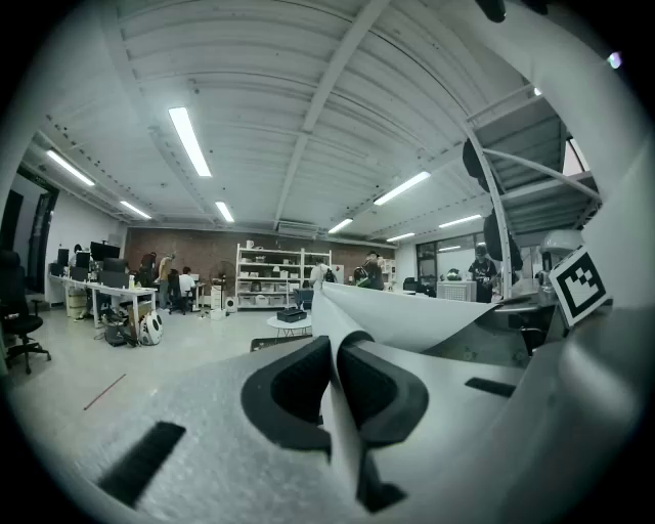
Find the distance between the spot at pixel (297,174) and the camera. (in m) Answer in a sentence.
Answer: That's 2.54 meters.
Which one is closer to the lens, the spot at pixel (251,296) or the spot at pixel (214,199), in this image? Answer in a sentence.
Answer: It's the spot at pixel (214,199).
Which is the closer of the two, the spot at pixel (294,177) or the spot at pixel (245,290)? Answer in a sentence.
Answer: The spot at pixel (294,177) is the nearer one.
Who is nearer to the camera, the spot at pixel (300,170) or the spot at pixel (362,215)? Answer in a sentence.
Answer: The spot at pixel (300,170) is closer.
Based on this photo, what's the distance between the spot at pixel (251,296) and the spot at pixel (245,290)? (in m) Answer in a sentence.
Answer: They're about 0.28 meters apart.
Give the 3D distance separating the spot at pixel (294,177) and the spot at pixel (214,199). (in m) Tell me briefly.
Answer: Somewhere around 2.21 meters.
